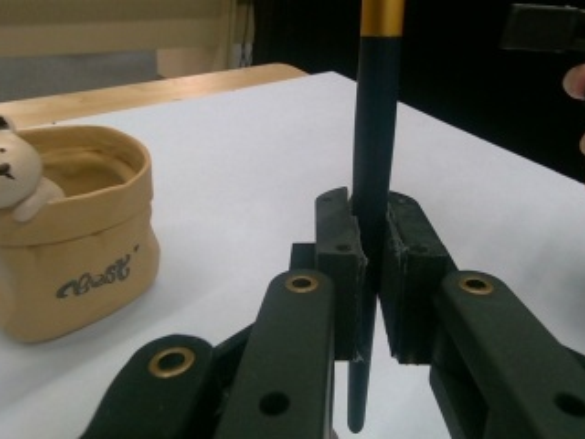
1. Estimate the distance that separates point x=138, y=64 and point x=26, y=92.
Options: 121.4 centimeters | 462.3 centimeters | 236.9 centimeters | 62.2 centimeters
62.2 centimeters
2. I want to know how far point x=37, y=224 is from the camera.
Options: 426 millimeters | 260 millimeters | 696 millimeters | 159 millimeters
159 millimeters
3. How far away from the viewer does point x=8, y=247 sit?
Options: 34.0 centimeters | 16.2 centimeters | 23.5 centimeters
16.2 centimeters
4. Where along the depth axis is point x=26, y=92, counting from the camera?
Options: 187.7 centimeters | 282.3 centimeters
187.7 centimeters
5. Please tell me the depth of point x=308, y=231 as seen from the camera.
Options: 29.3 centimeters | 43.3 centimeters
29.3 centimeters
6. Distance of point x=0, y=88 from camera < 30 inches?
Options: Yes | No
No
